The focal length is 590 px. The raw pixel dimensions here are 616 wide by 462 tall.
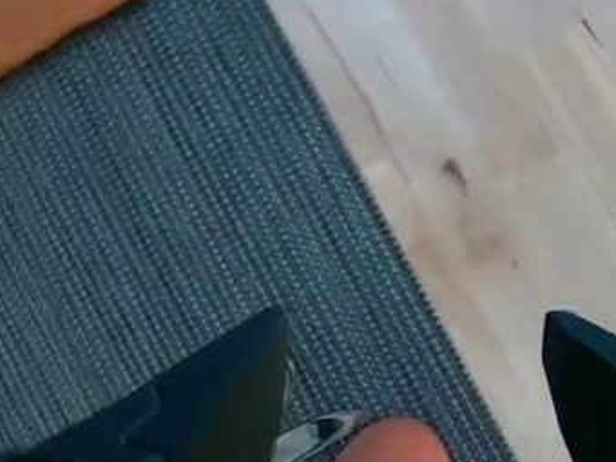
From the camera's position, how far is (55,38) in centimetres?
39.0

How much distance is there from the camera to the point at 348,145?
0.349 metres

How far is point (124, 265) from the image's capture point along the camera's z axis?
387 millimetres

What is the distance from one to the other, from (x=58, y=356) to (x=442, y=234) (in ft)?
0.861

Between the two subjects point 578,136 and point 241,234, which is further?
point 241,234

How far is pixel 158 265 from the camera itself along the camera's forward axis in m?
0.381

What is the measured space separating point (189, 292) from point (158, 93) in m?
0.126

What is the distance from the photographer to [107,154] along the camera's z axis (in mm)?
387

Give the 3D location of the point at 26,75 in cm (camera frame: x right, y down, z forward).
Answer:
(-18.2, -10.1, 39.9)

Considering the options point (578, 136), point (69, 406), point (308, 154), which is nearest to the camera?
point (578, 136)

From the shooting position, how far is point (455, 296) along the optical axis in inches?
13.26

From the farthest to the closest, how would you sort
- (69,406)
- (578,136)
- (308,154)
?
1. (69,406)
2. (308,154)
3. (578,136)

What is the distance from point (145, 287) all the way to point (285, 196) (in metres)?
0.108

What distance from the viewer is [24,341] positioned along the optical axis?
406 mm

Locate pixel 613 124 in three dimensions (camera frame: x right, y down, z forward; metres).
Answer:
(0.170, -0.060, 0.312)

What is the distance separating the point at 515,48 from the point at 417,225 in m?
0.115

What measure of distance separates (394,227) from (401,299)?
0.043 metres

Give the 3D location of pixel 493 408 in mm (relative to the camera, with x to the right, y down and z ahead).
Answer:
(109, 104, 334)

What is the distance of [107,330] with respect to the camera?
391 millimetres

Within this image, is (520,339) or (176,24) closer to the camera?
(520,339)

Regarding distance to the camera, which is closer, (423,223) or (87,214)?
(423,223)

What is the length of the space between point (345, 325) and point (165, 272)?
0.119 m

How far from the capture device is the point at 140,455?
5.9cm
